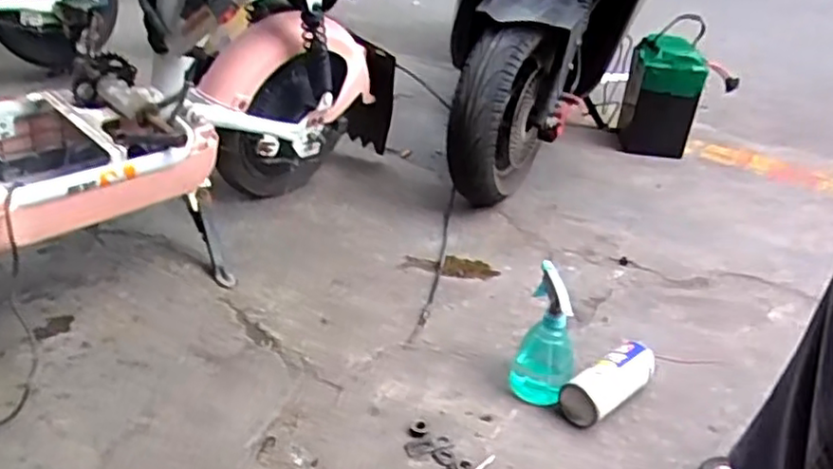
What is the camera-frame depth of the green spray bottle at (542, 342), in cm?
97.5
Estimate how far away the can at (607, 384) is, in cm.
97.7
